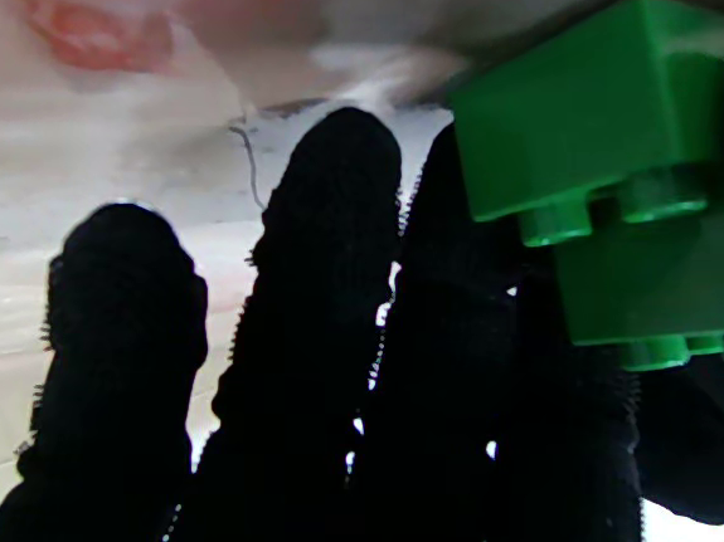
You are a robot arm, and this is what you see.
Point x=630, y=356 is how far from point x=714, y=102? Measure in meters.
0.038
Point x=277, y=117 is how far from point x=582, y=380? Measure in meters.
0.060
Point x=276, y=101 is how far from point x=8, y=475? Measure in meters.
0.398
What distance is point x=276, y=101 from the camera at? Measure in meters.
0.090
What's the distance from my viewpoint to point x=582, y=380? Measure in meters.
0.105
